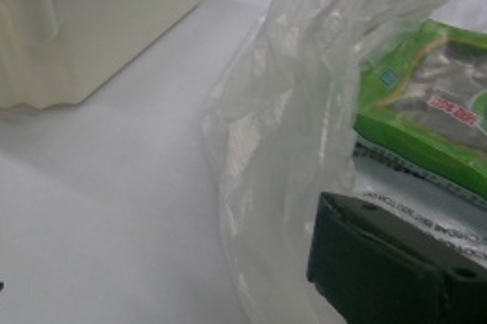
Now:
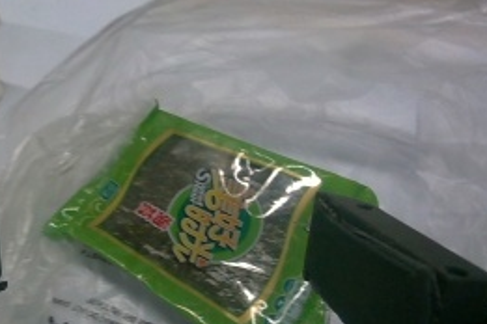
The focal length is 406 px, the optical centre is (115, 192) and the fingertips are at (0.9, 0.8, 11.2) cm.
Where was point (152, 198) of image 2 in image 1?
[444, 93]
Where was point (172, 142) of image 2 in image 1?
[454, 47]
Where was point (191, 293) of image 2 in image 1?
out of view
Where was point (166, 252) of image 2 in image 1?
[486, 146]
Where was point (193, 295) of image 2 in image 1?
out of view
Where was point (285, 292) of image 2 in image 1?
out of view
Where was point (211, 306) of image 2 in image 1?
out of view
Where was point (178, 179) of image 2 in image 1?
[473, 81]
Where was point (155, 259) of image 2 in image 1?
[478, 150]
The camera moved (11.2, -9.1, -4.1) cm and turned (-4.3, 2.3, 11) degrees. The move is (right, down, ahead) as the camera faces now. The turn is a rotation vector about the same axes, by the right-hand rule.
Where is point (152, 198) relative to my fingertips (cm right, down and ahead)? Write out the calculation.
Match in image 1: (444, 93)
Lens distortion: small
Without the rotation = (444, 93) rotated by (4.3, -2.3, -11) degrees = (399, 4)
Disparity in x = 399 − 152 = 247 px
Pixels from centre = 399 − 115 = 284 px
Depth = (focal length × move right − pixels from centre × move ahead) / disparity = (406 × 11.2 − 284 × (-4.1)) / 247 = (4547.2 − (-1164.4)) / 247 = 5711.6 / 247 = 23.1 cm
Right of the camera = (x − centre x) × depth / focal length = (152 − 115) × 23.1 / 406 = 2.1 cm
Down from the camera = (y − centre y) × depth / focal length = (198 − 192) × 23.1 / 406 = 0.3 cm
From the fingertips = (right, down, depth) − fingertips = (2.1, 0.3, 23.1) − (0.9, 0.8, 11.2) = (1.2, -0.5, 11.9) cm
If I closed now, would that point be between the fingertips? no
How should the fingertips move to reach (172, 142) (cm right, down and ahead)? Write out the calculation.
Match in image 1: (454, 47)
Lens distortion: small
Without the rotation = (454, 47) rotated by (4.3, -2.3, -11) degrees = (402, -45)
Disparity in x = 402 − 172 = 230 px
Pixels from centre = 402 − 115 = 287 px
Depth = (focal length × move right − pixels from centre × move ahead) / disparity = (406 × 11.2 − 287 × (-4.1)) / 230 = (4547.2 − (-1176.7)) / 230 = 5723.9 / 230 = 24.9 cm
Right of the camera = (x − centre x) × depth / focal length = (172 − 115) × 24.9 / 406 = 3.5 cm
Down from the camera = (y − centre y) × depth / focal length = (142 − 192) × 24.9 / 406 = -3.1 cm
From the fingertips = (right, down, depth) − fingertips = (3.5, -3.1, 24.9) − (0.9, 0.8, 11.2) = (2.6, -3.9, 13.7) cm
If I closed now, would that point be between the fingertips? no
